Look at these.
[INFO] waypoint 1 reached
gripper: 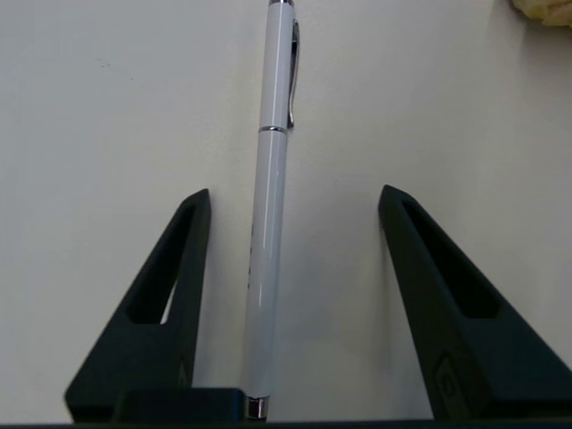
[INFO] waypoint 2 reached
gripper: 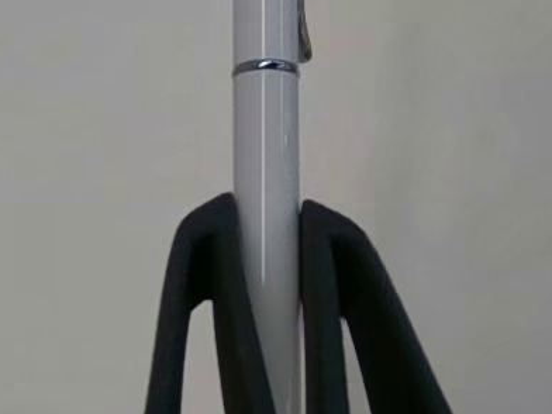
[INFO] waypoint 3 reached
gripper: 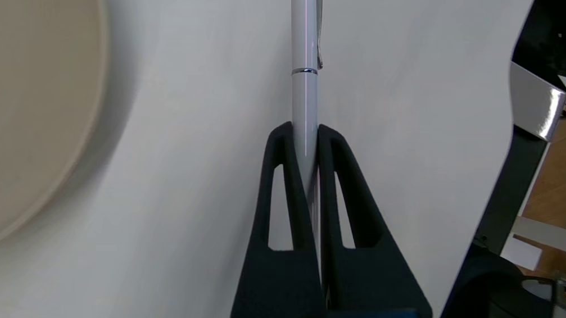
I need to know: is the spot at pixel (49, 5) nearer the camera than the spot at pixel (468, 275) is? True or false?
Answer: True.
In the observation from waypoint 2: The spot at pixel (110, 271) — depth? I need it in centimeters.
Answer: 29.9
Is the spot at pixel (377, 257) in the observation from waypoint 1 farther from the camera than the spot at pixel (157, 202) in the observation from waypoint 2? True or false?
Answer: False.
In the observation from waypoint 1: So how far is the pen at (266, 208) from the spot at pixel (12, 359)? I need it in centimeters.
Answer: 8.3
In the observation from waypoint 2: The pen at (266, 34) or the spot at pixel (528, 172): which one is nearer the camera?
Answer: pen at (266, 34)
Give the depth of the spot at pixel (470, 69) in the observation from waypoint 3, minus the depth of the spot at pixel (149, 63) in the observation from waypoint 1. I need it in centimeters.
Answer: 10.7
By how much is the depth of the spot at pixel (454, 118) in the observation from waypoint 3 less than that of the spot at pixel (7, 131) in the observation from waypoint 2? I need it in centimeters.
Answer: 9.6
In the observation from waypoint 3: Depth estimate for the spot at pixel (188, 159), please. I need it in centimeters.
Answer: 19.2
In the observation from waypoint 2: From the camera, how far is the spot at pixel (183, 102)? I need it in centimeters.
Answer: 31.8
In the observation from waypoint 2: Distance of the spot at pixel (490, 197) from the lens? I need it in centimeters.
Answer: 30.5
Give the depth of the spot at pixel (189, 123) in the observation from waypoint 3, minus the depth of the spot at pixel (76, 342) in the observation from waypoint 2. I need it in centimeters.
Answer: -10.1
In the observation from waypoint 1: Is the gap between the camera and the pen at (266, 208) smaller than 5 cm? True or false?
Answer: False.
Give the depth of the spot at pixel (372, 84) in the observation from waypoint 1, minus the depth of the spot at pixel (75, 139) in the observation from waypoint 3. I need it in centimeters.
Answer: -5.4
